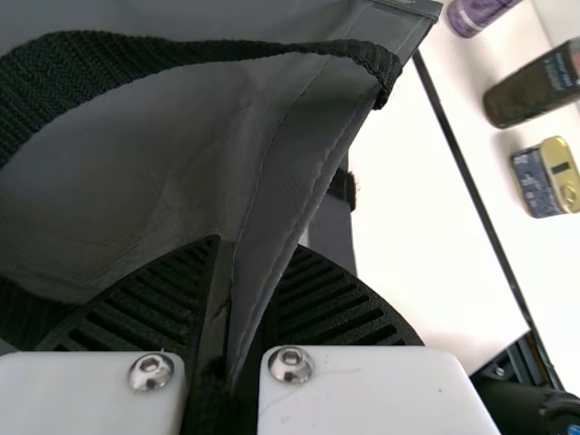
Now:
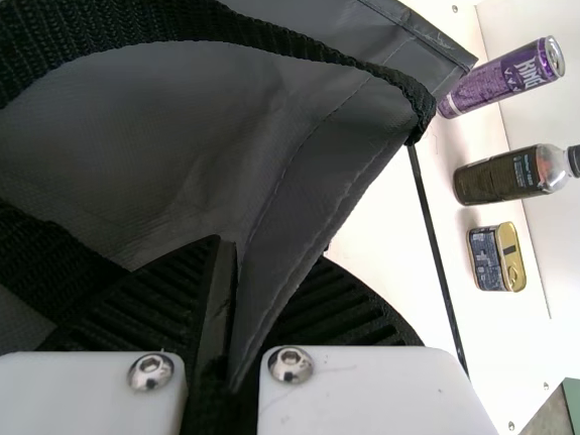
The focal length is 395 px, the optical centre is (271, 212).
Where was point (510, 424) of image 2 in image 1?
out of view
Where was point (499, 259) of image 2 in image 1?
[548, 180]
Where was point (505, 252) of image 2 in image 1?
[555, 171]
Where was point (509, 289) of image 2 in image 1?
[566, 210]
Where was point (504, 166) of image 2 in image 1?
[536, 72]
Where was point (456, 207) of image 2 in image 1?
[491, 132]
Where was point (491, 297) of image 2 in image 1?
[550, 224]
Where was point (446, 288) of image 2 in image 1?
[488, 221]
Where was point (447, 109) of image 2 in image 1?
[463, 27]
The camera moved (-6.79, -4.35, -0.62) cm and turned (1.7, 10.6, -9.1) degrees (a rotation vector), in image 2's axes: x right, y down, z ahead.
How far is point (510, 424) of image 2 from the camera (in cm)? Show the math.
Same point in image 1: out of view, so can't triangulate
Depth by eye ≈ 57.3 cm
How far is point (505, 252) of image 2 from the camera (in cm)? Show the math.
Same point in image 1: (555, 171)
Lens distortion: small
With the camera's turn undone = (555, 171) rotated by (-1.7, -10.6, 9.1) degrees = (458, 222)
Disparity in x = 458 - 505 = -47 px
Pixels from centre = 458 - 271 = 187 px
Depth = (focal length × move right - pixels from centre × move ahead) / disparity = (395 × (-6.79) - 187 × (-0.62)) / (-47) = (-2682.05 - (-115.94)) / (-47) = -2566.11 / (-47) = 54.6 cm
